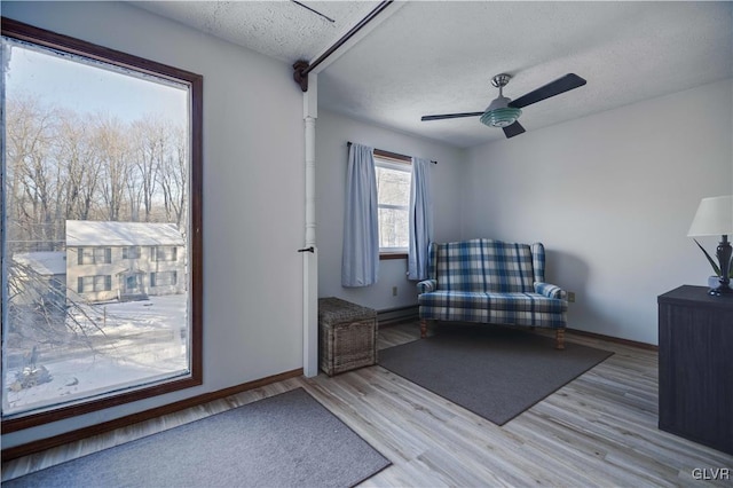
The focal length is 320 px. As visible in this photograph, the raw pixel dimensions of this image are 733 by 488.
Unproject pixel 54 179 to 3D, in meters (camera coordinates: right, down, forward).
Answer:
(-1.67, -0.35, 1.70)

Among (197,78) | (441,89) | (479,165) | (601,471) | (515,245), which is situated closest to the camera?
(601,471)

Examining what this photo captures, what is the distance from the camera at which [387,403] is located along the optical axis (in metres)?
2.06

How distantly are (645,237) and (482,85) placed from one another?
2.17 metres

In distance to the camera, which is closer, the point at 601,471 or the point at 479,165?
the point at 601,471

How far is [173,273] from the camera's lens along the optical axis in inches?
81.2

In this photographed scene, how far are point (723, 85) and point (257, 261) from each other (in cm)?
408

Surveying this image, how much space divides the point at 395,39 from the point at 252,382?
8.41 feet

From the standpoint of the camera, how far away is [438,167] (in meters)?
4.43

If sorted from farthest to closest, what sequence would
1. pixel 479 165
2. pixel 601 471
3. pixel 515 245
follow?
1. pixel 479 165
2. pixel 515 245
3. pixel 601 471

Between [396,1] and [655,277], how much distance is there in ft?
10.9

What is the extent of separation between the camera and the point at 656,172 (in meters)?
3.03

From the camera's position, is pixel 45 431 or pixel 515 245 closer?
pixel 45 431

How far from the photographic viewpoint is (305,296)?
2492mm

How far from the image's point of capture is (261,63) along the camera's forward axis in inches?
90.7

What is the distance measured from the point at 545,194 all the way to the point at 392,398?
306 cm

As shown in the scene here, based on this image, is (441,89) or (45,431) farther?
(441,89)

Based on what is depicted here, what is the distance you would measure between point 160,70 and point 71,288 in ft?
4.46

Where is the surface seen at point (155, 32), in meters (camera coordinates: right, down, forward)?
(-1.27, -1.27, 1.91)

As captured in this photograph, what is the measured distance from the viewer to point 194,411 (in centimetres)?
197

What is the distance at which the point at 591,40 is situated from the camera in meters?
2.15

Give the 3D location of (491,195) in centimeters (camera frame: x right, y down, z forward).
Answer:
(171, -67, 436)

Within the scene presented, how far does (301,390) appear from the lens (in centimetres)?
225
